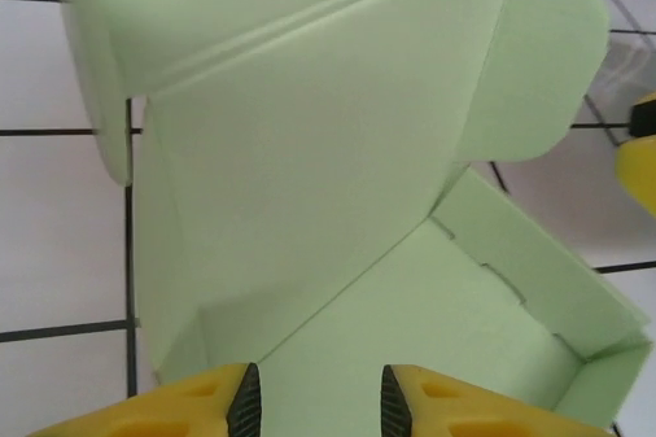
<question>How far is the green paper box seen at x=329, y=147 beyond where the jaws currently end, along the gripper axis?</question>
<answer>about 62 millimeters</answer>
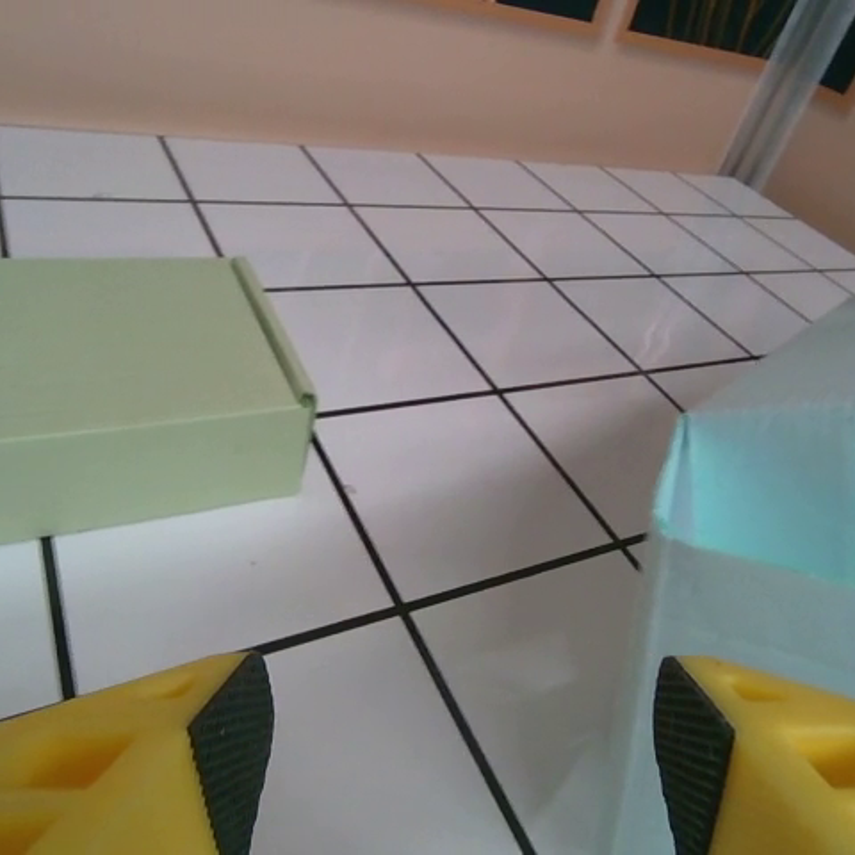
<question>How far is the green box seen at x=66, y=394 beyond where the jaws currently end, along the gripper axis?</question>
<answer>about 130 millimeters</answer>
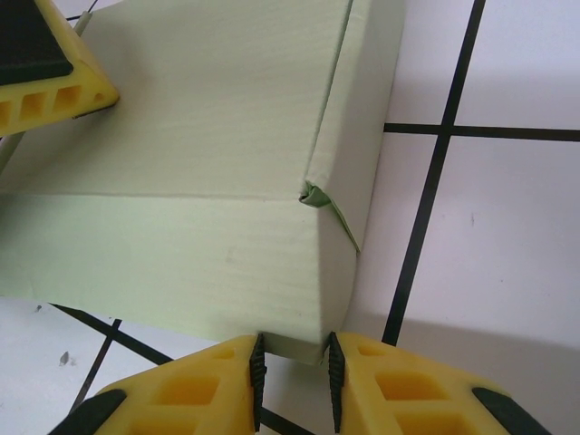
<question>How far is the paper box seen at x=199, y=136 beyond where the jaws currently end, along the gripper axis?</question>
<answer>about 37 millimeters</answer>
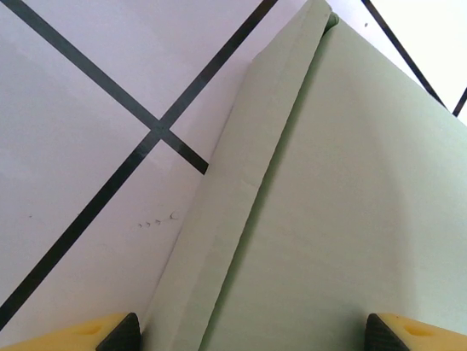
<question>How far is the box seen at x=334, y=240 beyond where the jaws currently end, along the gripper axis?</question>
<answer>about 9 millimeters</answer>
